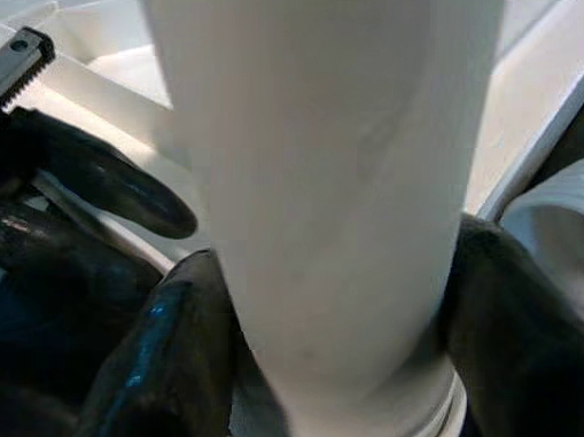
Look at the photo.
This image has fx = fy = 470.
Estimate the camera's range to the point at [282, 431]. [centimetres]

About 8.1 centimetres.

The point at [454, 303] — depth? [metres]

About 0.069 metres.

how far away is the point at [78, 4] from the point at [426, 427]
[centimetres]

About 30.2 centimetres.

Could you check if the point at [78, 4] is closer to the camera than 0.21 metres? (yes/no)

No.

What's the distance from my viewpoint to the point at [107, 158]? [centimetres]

About 15.6 centimetres.

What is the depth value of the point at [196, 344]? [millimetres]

About 62 millimetres.

